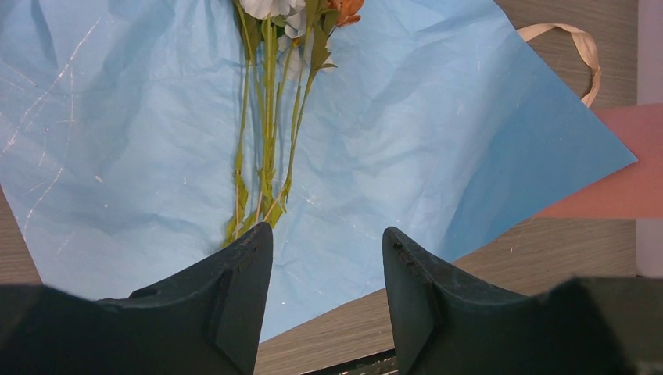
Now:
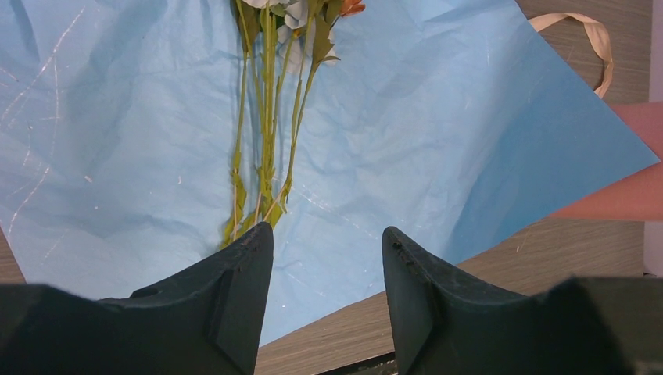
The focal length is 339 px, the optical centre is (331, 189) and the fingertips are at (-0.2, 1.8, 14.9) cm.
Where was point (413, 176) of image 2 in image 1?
[408, 179]
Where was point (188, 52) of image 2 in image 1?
[194, 60]
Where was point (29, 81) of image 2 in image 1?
[47, 87]
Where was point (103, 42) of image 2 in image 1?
[115, 51]
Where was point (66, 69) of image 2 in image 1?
[81, 75]
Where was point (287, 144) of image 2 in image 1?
[287, 147]
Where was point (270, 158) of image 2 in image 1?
[271, 160]
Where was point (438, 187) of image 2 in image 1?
[432, 188]
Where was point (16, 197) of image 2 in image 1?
[31, 195]
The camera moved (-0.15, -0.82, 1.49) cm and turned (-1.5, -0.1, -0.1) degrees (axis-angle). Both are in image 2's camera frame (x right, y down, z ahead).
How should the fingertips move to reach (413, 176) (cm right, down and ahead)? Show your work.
Match in image 1: (408, 179)
Lens distortion: small
Corrected for the turn = (408, 179) rotated by (1.5, 0.1, 0.1) degrees = (409, 170)
Parallax in y = 170 - 176 = -6 px, too small to triangulate
Depth ≈ 38.2 cm
Right of the camera = (x - centre x) × depth / focal length = (413 - 331) × 38.2 / 339 = 9.2 cm
Down from the camera = (y - centre y) × depth / focal length = (176 - 189) × 38.2 / 339 = -1.5 cm
Offset = (right, down, depth) - fingertips = (9.2, -1.5, 38.2) - (-0.2, 1.8, 14.9) = (9.4, -3.3, 23.3) cm
Would closing now pinch that exact spot? no
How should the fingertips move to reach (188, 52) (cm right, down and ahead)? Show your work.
Match in image 1: (194, 60)
Lens distortion: small
Corrected for the turn = (194, 60) rotated by (1.5, 0.1, 0.1) degrees = (194, 50)
Parallax in x = 194 - 188 = 6 px, too small to triangulate
Depth ≈ 28.6 cm
Right of the camera = (x - centre x) × depth / focal length = (188 - 331) × 28.6 / 339 = -12.1 cm
Down from the camera = (y - centre y) × depth / focal length = (52 - 189) × 28.6 / 339 = -11.6 cm
Offset = (right, down, depth) - fingertips = (-12.1, -11.6, 28.6) - (-0.2, 1.8, 14.9) = (-11.9, -13.4, 13.7) cm
Would closing now pinch that exact spot? no
